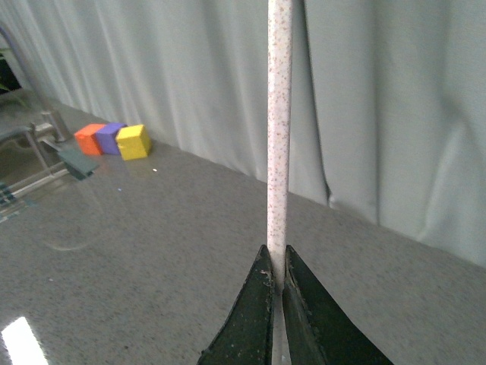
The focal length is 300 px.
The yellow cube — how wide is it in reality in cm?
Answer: 7.5 cm
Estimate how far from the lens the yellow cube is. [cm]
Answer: 74.0 cm
